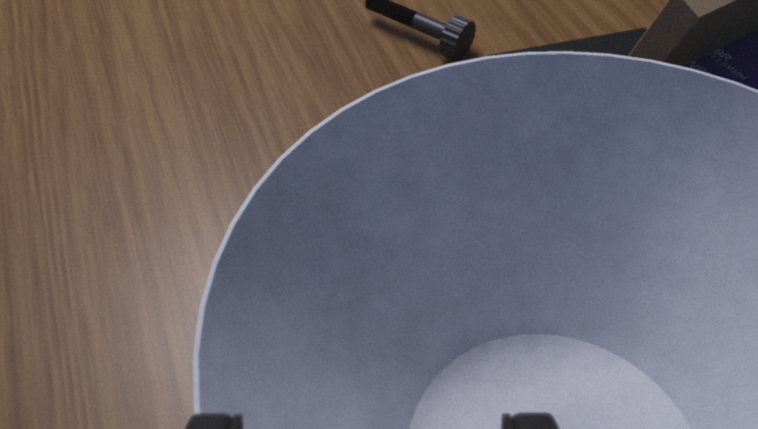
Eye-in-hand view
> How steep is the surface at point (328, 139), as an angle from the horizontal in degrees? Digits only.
70
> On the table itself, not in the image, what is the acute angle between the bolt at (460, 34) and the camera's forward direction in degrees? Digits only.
54
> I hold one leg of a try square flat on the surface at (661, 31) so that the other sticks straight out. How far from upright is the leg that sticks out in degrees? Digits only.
90
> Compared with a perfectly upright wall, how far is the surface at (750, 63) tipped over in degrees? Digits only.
90
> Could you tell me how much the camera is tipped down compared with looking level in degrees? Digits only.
50
